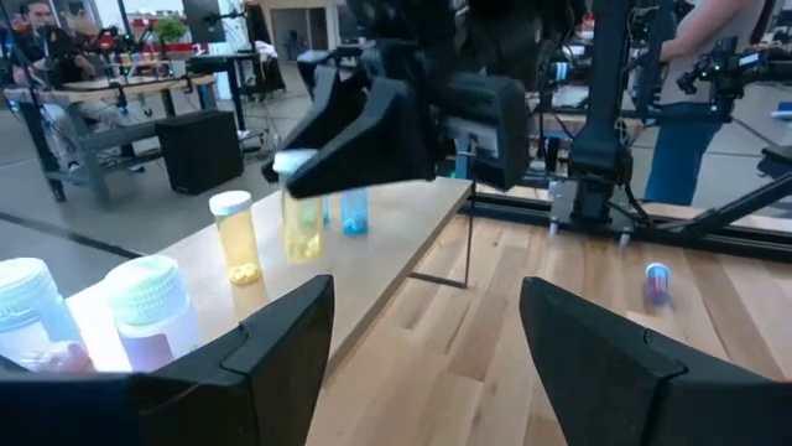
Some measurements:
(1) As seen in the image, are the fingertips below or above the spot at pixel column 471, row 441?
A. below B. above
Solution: B.
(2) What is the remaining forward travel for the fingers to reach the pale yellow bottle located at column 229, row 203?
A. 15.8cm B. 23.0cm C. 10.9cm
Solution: A.
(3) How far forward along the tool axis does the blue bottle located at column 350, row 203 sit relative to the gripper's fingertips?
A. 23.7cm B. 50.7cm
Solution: A.
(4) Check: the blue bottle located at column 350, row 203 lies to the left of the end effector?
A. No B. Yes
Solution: B.
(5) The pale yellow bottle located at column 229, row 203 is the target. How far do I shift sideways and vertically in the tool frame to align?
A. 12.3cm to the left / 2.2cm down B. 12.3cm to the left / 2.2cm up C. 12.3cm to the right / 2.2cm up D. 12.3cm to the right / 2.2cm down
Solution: A.
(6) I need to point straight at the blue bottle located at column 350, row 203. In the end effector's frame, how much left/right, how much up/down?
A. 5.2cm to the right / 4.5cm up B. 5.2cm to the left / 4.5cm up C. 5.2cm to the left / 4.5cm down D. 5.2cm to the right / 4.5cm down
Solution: C.
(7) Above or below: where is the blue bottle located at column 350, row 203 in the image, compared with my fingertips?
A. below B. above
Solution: B.
